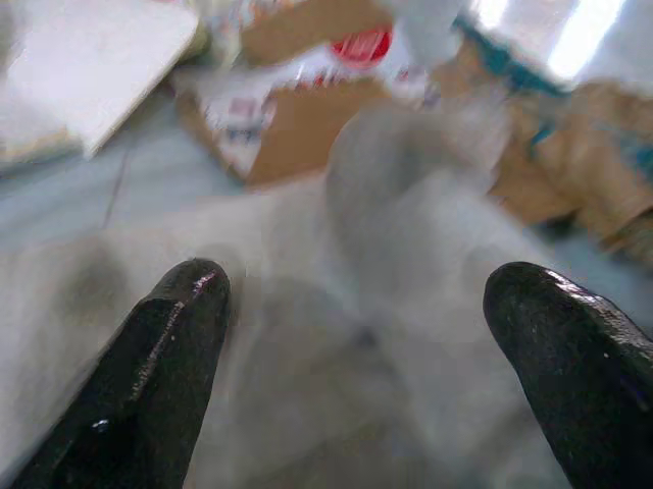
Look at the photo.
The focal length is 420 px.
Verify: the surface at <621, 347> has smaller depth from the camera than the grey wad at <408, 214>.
yes
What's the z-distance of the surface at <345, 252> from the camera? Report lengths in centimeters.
Looks like 11.5 centimeters.
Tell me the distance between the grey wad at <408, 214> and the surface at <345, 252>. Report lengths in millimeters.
Somewhere around 20 millimeters.
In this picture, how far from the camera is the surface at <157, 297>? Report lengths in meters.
Depth: 0.076 meters.
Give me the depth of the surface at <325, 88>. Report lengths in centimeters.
Depth: 19.9 centimeters.
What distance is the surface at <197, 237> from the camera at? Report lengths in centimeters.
11.6 centimeters from the camera.
